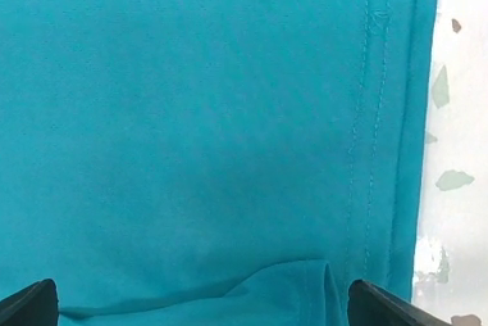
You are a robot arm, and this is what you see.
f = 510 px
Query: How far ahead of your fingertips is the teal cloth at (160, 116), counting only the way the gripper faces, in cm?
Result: ~8.9 centimeters
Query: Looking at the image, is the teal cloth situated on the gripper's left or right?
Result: left
